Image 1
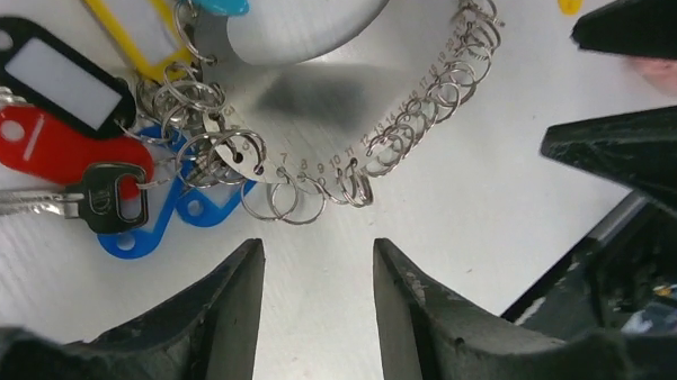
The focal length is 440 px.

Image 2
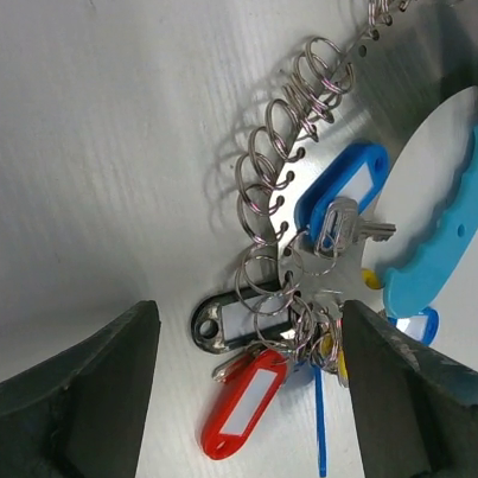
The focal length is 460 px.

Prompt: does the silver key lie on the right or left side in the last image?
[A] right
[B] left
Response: [A]

